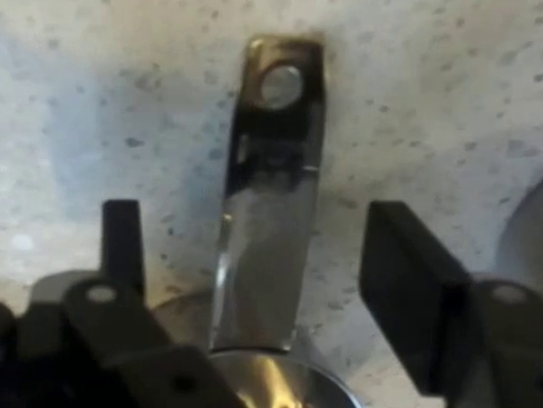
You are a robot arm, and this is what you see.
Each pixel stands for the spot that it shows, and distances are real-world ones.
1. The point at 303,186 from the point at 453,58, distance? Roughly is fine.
4 cm.
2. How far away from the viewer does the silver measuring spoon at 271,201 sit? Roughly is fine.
17 cm.
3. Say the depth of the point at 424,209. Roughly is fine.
20 cm.
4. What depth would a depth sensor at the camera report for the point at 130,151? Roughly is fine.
17 cm.
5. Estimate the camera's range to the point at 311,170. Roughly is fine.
17 cm.
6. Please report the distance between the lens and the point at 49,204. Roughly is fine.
18 cm.
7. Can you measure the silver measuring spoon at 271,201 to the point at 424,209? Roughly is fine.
5 cm.
